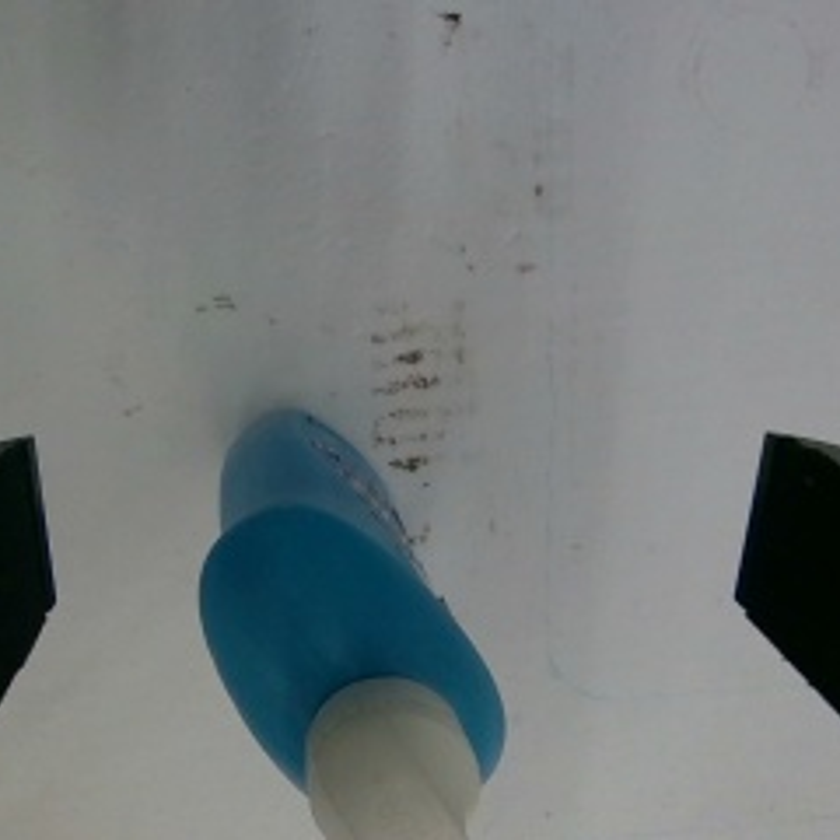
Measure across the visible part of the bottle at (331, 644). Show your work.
Physical size ≈ 4.8 cm
Endpoints: (236, 699), (428, 590)
Size in pixels = √((428 - 236)² + (699 - 590)²) = 221 px
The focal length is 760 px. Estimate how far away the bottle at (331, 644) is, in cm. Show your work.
Depth = focal length · physical size / size in pixels = 760 · 4.8 / 221 = 16.5 cm
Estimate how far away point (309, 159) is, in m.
0.304
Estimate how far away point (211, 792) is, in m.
0.344
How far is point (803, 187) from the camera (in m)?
0.318
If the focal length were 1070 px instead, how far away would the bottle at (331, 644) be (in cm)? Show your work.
Depth = focal length · physical size / size in pixels = 1070 · 4.8 / 221 = 23.2 cm
